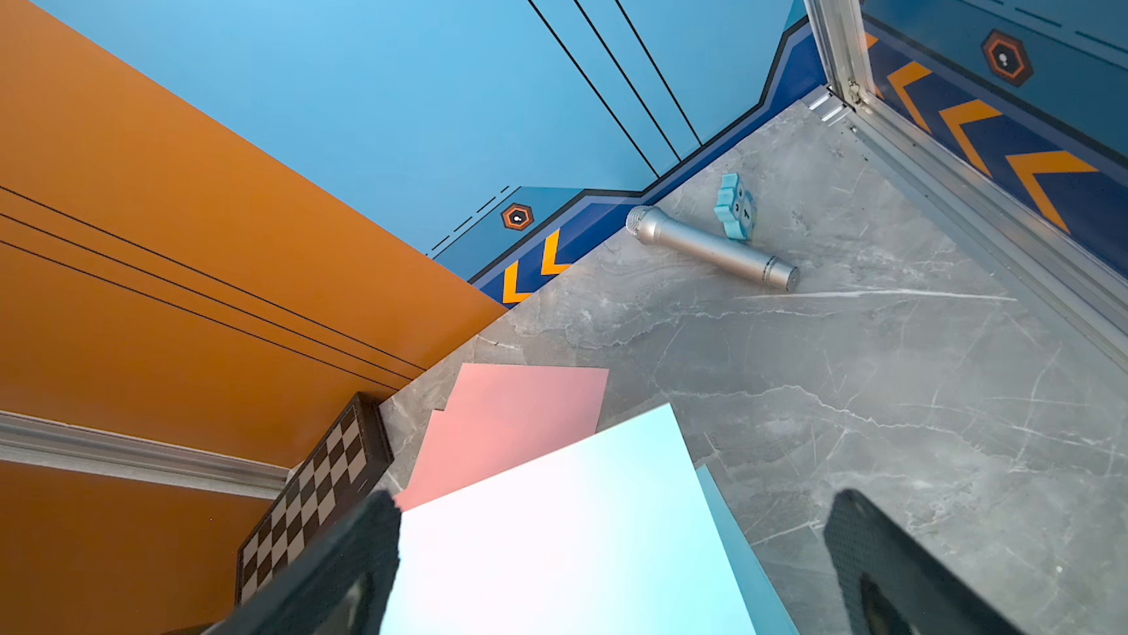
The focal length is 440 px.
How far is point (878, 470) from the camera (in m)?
0.349
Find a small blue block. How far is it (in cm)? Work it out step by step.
Position in the image: (734, 205)
Edge pixels: (729, 237), (741, 185)
Span in the image = sqrt((741 - 729)^2 + (237 - 185)^2) = 53 px
Real span ≈ 5.7 cm
Distance = focal length * real span / span in the image = 440 * 5.7 / 53 = 47.3 cm
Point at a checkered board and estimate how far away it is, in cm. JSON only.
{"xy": [337, 475], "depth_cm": 69.9}
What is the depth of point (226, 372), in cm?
68.2
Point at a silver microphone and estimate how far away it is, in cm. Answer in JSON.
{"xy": [651, 225], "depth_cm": 56.6}
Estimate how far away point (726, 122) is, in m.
0.605
